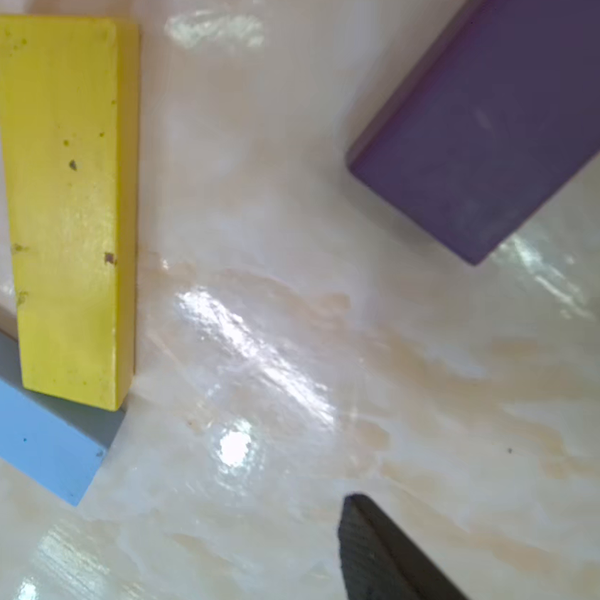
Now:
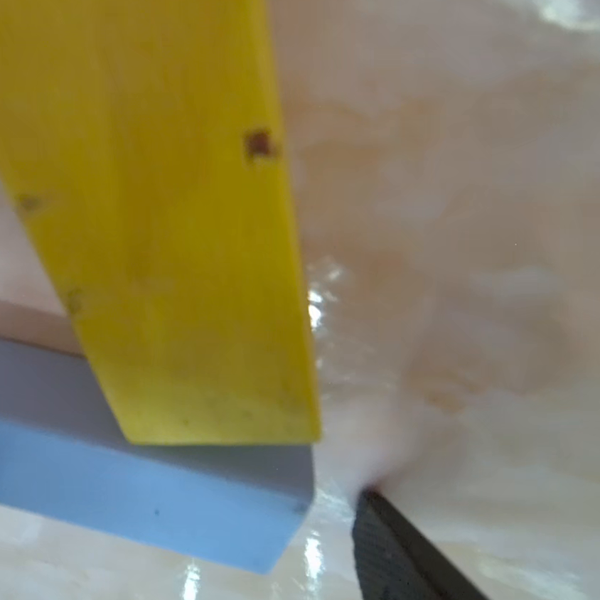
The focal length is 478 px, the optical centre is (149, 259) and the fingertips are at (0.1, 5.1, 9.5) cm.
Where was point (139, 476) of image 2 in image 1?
[23, 409]
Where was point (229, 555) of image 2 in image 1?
[53, 483]
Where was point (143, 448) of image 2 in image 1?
[29, 392]
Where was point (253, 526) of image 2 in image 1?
[74, 461]
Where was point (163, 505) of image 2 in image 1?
[30, 434]
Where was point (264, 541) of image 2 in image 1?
[78, 476]
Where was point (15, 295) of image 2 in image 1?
out of view
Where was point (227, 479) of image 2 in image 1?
[67, 423]
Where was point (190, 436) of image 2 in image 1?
[54, 390]
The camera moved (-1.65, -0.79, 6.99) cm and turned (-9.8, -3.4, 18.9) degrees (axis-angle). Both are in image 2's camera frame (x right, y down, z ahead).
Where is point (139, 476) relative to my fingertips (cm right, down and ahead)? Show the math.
In image 1: (23, 409)
Lens distortion: small
With the camera's turn undone = (23, 409) rotated by (9.8, 3.4, -18.9) degrees = (96, 349)
Disparity in y = 349 - 476 = -127 px
Pixels from centre = 349 - 259 = 90 px
Depth = (focal length * move down - pixels from centre * move ahead) / disparity = (478 * (-0.79) - 90 * 6.99) / (-127) = (-377.62 - 629.1) / (-127) = -1006.72 / (-127) = 7.9 cm
Right of the camera: about -0.2 cm
Down from the camera: about 3.4 cm
Offset = (right, down, depth) - fingertips = (-0.2, 3.4, 7.9) - (0.1, 5.1, 9.5) = (-0.3, -1.7, -1.6) cm
Between the fingers? no
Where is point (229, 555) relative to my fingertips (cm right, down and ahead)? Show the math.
In image 1: (53, 483)
Lens distortion: small
With the camera's turn undone = (53, 483) rotated by (9.8, 3.4, -18.9) degrees = (146, 403)
Disparity in y = 403 - 555 = -152 px
Pixels from centre = 403 - 259 = 144 px
Depth = (focal length * move down - pixels from centre * move ahead) / disparity = (478 * (-0.79) - 144 * 6.99) / (-152) = (-377.62 - 1006.56) / (-152) = -1384.18 / (-152) = 9.1 cm
Right of the camera: about 1.5 cm
Down from the camera: about 5.3 cm
Offset = (right, down, depth) - fingertips = (1.5, 5.3, 9.1) - (0.1, 5.1, 9.5) = (1.4, 0.2, -0.4) cm
Between the fingers? yes
